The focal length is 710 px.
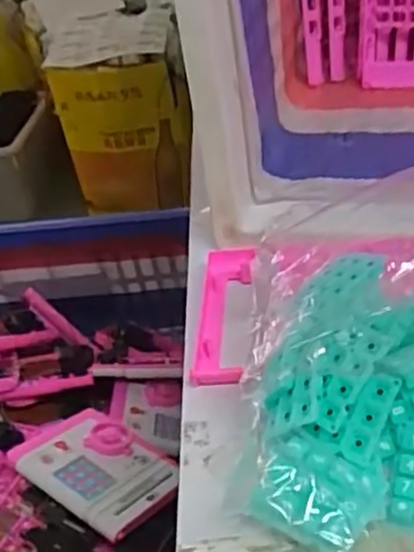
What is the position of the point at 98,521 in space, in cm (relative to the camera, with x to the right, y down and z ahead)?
(-11.0, 25.0, 71.2)

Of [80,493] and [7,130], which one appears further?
[7,130]

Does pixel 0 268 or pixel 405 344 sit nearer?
pixel 405 344

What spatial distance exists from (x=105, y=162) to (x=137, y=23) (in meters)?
0.33

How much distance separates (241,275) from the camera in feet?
1.74

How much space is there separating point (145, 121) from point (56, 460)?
107.1 centimetres

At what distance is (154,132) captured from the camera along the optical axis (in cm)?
171.2

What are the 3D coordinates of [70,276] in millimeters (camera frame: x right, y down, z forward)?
(-217, 4, 1175)

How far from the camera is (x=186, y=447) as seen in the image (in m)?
0.41

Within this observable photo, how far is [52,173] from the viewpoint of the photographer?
1913 mm

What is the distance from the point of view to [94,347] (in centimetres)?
104.6

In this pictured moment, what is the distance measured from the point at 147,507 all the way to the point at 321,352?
0.43 m

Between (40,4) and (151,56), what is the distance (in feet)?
2.15

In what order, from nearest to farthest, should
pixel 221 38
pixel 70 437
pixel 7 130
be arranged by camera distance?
pixel 221 38, pixel 70 437, pixel 7 130

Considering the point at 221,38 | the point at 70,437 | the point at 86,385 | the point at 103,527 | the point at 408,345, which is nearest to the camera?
the point at 408,345

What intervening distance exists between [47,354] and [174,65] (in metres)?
0.83

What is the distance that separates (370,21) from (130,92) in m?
1.01

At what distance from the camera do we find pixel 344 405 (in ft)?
1.20

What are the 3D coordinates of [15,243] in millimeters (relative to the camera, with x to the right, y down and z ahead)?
(-292, -46, 1141)

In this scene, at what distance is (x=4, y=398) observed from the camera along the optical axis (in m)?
0.91

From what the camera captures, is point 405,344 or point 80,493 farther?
point 80,493

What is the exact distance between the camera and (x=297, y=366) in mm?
377

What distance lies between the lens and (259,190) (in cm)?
57.5
